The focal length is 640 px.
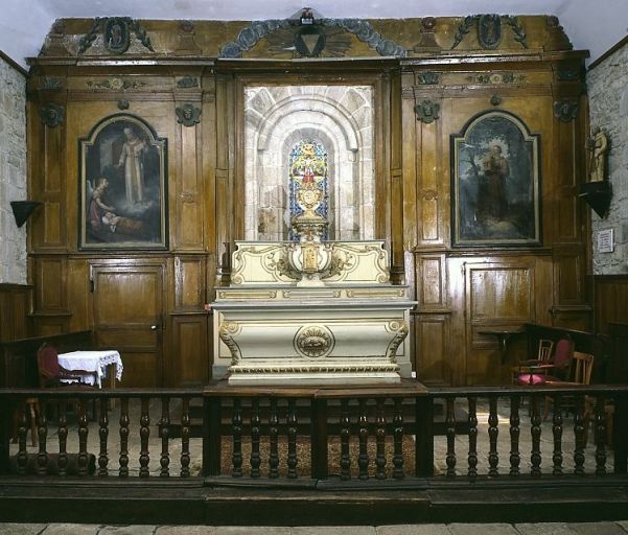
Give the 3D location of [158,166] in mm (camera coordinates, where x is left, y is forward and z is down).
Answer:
(2133, 8797, -1382)

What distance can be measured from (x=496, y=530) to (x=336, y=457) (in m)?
1.94

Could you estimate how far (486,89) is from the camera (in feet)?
28.9

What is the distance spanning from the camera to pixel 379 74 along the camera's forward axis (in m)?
8.95

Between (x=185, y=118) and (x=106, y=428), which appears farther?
(x=185, y=118)

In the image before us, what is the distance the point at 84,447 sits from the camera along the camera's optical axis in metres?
3.92

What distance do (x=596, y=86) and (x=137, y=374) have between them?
7234 millimetres

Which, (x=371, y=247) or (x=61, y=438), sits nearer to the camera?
(x=61, y=438)

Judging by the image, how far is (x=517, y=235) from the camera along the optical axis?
8773mm

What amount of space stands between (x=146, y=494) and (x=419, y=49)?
23.4 ft

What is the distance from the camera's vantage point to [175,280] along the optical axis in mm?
8734

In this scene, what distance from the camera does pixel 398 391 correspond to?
153 inches

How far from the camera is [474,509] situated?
3.64 metres

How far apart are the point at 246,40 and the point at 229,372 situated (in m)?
4.68

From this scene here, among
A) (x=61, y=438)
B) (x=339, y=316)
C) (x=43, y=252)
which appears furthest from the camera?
(x=43, y=252)

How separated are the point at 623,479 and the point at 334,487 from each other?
5.67 ft

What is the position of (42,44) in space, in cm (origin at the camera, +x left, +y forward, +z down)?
(372, 878, -305)

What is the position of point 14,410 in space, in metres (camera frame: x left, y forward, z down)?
(2.81, 6.02, 1.34)

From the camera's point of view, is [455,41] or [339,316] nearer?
[339,316]

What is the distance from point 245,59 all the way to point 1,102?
10.4 ft

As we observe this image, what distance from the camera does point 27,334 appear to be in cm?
854

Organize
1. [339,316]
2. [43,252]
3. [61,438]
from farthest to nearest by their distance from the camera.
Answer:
[43,252] > [339,316] > [61,438]

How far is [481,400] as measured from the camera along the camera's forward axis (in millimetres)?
8195
